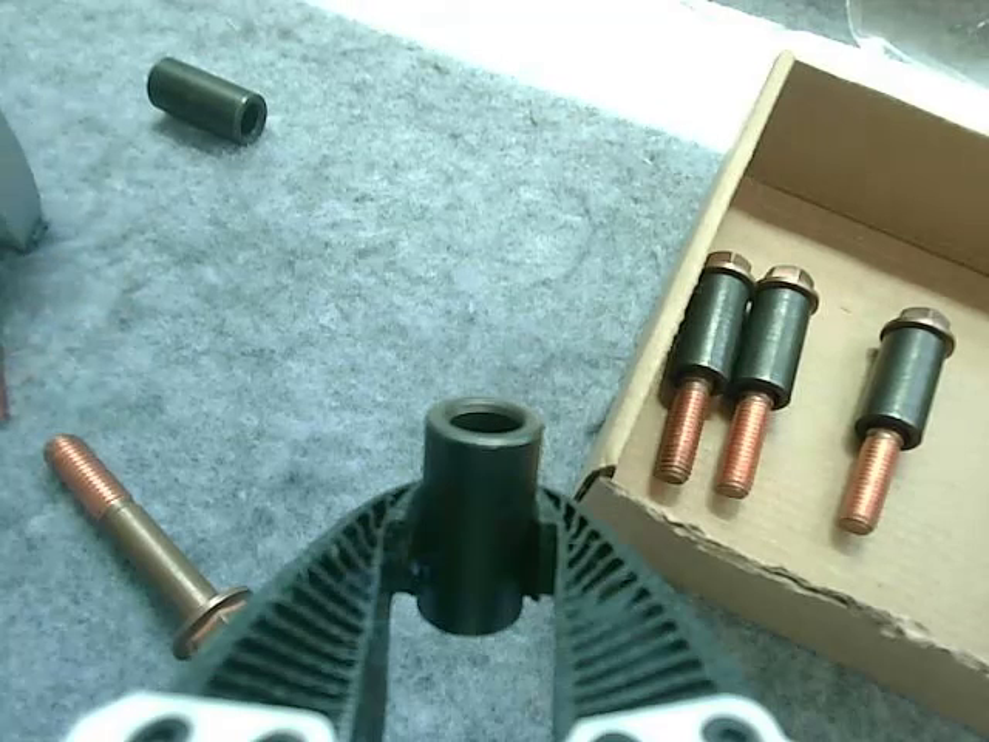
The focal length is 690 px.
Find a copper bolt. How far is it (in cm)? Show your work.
Location: (881, 449)
Edge pixels: (853, 533), (887, 430)
Apparent size = √((887 - 853)² + (533 - 430)²) = 108 px
Real size ≈ 3.2 cm
Depth = focal length × real size / apparent size = 690 × 3.2 / 108 = 20.4 cm
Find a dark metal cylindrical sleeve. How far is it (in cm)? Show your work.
Location: (190, 93)
Edge pixels: (196, 124), (216, 77)
Apparent size = √((216 - 196)² + (124 - 77)²) = 51 px
Real size ≈ 1.7 cm
Depth = focal length × real size / apparent size = 690 × 1.7 / 51 = 23.0 cm
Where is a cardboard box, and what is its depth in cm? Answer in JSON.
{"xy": [846, 184], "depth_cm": 24.1}
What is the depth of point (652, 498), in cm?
19.6
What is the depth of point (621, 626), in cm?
8.9
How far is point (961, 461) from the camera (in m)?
0.212
